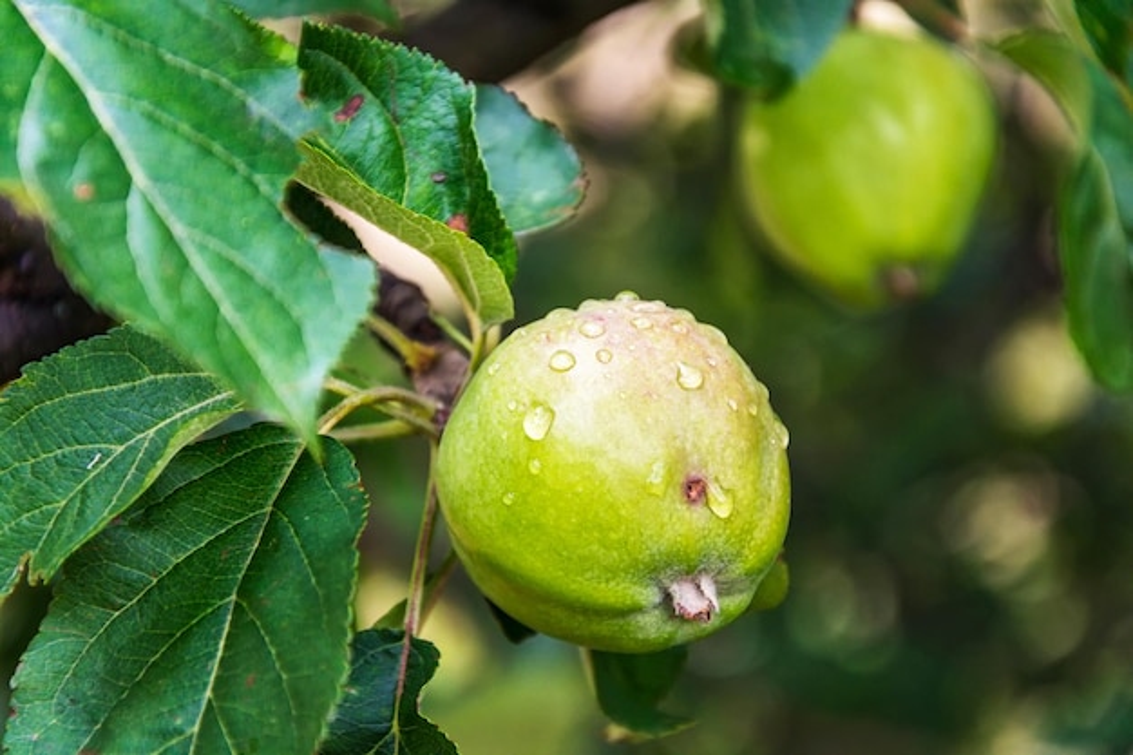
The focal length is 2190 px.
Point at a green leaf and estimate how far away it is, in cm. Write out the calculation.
Pixel: (408, 160)
Endpoints: (317, 26), (509, 315)
Apparent size = sqrt((509 - 317)**2 + (315 - 26)**2) = 347 px
Actual size ~ 5.1 cm
Depth = focal length * actual size / apparent size = 2190 * 5.1 / 347 = 32.2 cm
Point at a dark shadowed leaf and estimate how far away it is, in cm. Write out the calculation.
Pixel: (637, 688)
Endpoints: (587, 650), (686, 726)
Apparent size = sqrt((686 - 587)**2 + (726 - 650)**2) = 125 px
Actual size ~ 2.1 cm
Depth = focal length * actual size / apparent size = 2190 * 2.1 / 125 = 36.8 cm
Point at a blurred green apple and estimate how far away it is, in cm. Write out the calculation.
Pixel: (873, 163)
Endpoints: (811, 279), (934, 40)
Apparent size = sqrt((934 - 811)**2 + (279 - 40)**2) = 269 px
Actual size ~ 6.4 cm
Depth = focal length * actual size / apparent size = 2190 * 6.4 / 269 = 52.1 cm
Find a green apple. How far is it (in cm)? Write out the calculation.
Pixel: (618, 478)
Endpoints: (502, 344), (737, 612)
Apparent size = sqrt((737 - 502)**2 + (612 - 344)**2) = 356 px
Actual size ~ 4.9 cm
Depth = focal length * actual size / apparent size = 2190 * 4.9 / 356 = 30.1 cm
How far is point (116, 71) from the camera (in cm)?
27.5
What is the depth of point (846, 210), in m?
0.52
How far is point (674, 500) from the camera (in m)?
0.30
